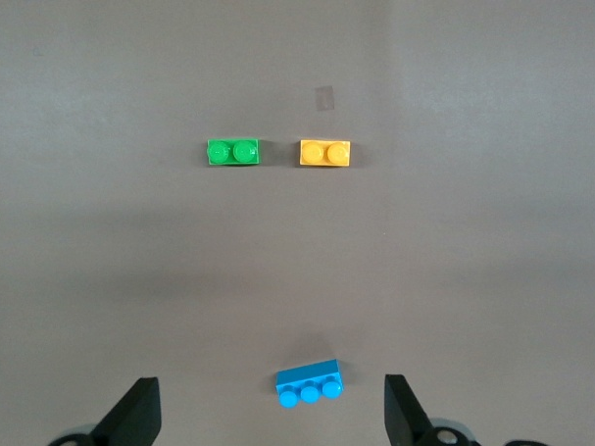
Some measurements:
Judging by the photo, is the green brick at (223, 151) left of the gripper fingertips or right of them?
left
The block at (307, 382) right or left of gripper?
right
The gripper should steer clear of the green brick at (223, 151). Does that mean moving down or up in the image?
down
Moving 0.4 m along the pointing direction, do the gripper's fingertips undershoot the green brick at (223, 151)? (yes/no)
no
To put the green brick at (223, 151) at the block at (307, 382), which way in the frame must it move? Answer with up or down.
down
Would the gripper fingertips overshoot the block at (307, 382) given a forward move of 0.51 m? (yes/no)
yes
